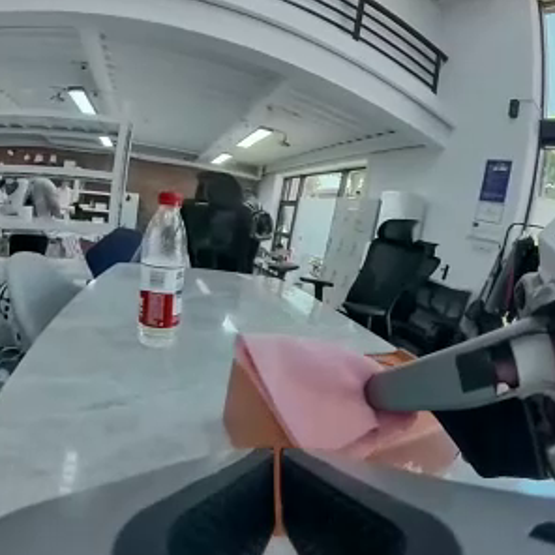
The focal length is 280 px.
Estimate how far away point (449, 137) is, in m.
2.732
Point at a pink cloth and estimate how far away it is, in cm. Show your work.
Position in the image: (314, 385)
Edge pixels: (294, 337), (368, 452)
Apparent span = √((368 - 294)² + (452 - 337)²) = 137 px
Real span ≈ 8.7 cm
Distance = focal length · real span / apparent span = 280 · 8.7 / 137 = 17.8 cm
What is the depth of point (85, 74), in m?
2.447
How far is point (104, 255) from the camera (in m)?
1.283
